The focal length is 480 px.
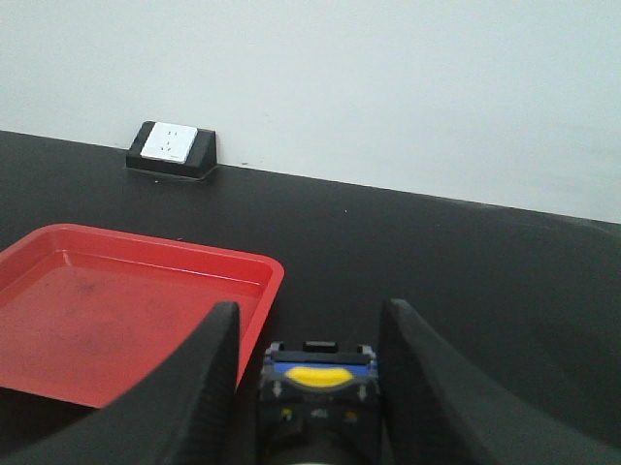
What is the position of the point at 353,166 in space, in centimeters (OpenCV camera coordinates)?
(8.4, -10.0, 93.2)

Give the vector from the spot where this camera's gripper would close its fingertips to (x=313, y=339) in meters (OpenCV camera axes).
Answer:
(0.004, 0.106, 0.412)

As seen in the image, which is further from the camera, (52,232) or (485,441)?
(52,232)

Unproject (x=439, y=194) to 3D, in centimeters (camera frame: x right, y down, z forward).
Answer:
(24.8, -4.4, 92.5)

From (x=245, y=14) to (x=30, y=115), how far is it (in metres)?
0.523

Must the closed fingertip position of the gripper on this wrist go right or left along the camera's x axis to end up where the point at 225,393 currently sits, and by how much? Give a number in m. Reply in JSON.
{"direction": "left", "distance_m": 0.018}

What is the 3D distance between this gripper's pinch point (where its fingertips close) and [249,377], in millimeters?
381

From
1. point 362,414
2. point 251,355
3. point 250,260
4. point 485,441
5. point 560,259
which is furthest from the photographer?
point 560,259

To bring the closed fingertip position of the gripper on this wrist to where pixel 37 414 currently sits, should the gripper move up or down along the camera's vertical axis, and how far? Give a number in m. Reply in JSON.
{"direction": "down", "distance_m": 0.141}

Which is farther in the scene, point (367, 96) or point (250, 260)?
point (367, 96)

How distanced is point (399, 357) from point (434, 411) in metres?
0.021

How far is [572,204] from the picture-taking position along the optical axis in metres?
0.891

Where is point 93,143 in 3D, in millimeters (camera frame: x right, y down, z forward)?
(-454, -154, 1012)

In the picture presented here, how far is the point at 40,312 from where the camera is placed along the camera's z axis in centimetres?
53.0

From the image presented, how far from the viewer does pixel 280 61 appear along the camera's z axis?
86.9cm

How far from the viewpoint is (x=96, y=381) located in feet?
1.489

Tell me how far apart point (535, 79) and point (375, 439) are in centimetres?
84.0

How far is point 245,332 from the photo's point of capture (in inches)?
19.23

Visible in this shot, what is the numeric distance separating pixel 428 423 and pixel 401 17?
81.8 centimetres

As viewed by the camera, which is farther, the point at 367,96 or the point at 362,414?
the point at 367,96

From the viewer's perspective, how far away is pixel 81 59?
93.8cm

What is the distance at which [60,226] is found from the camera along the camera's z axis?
64.0 centimetres

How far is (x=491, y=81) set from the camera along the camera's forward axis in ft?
2.697

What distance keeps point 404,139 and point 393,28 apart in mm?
194

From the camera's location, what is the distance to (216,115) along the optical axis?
3.075ft

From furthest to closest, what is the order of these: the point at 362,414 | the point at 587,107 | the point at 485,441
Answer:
the point at 587,107 → the point at 362,414 → the point at 485,441

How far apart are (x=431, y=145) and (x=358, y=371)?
82.4 centimetres
